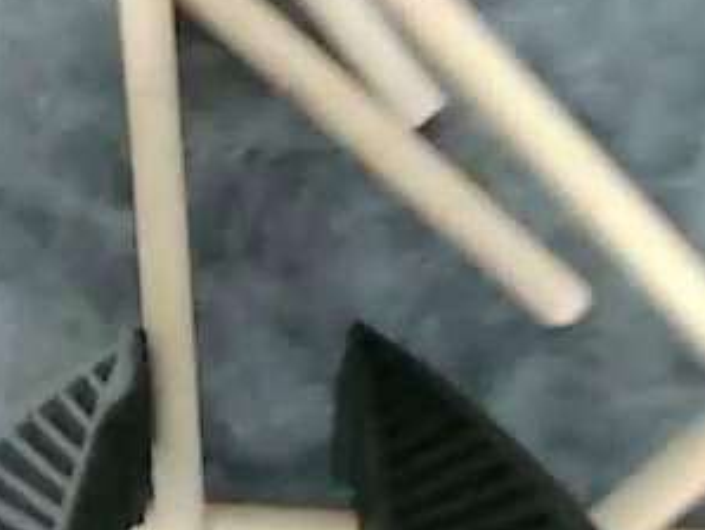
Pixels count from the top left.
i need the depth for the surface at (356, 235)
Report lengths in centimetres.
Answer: Around 12.7 centimetres
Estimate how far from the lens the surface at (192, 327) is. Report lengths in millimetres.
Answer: Around 128 millimetres
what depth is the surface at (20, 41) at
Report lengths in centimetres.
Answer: Around 12.6 centimetres
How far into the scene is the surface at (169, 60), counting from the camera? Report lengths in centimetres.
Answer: Around 12.3 centimetres
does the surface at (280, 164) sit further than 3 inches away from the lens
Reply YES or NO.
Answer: YES
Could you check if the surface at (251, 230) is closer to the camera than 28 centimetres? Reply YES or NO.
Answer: YES
